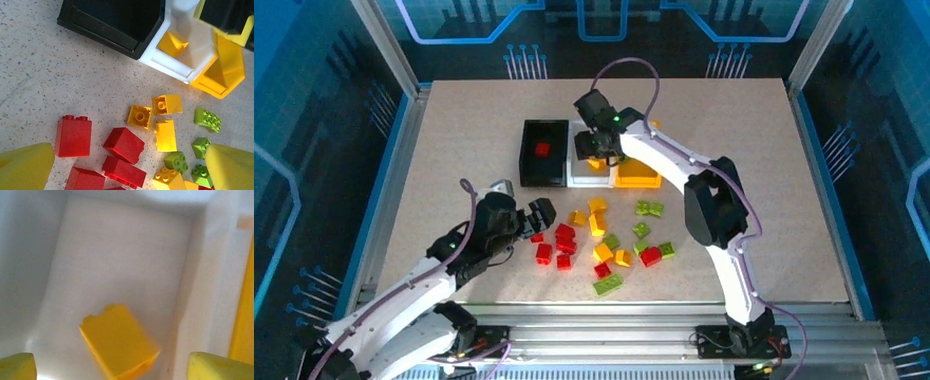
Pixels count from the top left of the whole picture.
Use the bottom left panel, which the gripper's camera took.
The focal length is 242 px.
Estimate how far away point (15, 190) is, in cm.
11.6
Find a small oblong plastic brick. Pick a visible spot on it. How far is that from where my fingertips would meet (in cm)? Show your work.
Where the fingertips would meet: at (111, 364), depth ≈ 9.3 cm
Small oblong plastic brick: at (120, 345), depth ≈ 14.3 cm
Ahead = object depth − fingertip depth = 14.3 − 9.3 = 5.0 cm
Right of the fingertips ≈ 0.6 cm
Down from the fingertips ≈ 0.7 cm
Straight-line distance = √(ahead² + right² + down²) = √(5.0² + 0.6² + 0.7²) = 5.1 cm
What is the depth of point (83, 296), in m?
0.184
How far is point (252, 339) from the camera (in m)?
0.099
